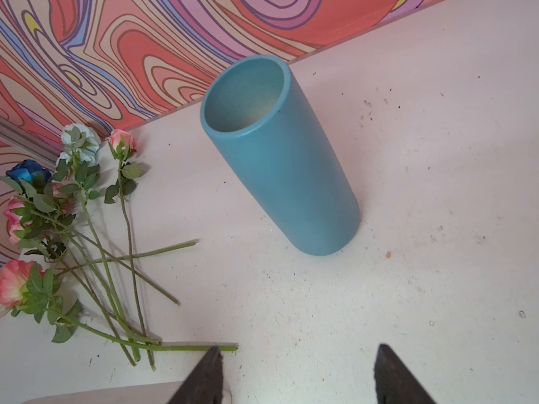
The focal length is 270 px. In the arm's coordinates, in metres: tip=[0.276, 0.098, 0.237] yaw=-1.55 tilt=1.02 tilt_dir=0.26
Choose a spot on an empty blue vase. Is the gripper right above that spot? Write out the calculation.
Empty blue vase: at (286, 165)
Where the gripper would land: (375, 368)
Error right in the picture ≈ -0.028 m
Error up in the picture ≈ 0.122 m
Picture right, in the arm's axes = (cos(yaw), sin(yaw)) = (cos(-1.55), sin(-1.55)) = (0.021, -1.000)
Picture up, in the arm's axes = (-sin(yaw), cos(yaw)) = (1.000, 0.021)
Move = error right × picture right + error up × picture up = -0.028 × (0.021, -1.000) + 0.122 × (1.000, 0.021) = (0.121, 0.031) m
Target = tip + move = (0.276, 0.098) + (0.121, 0.031) = (0.397, 0.129) m
Distance to move = √(0.121² + 0.031²) = 0.125 m
Lined up (within 0.02 m)? 0.125 ≥ 0.02, so no
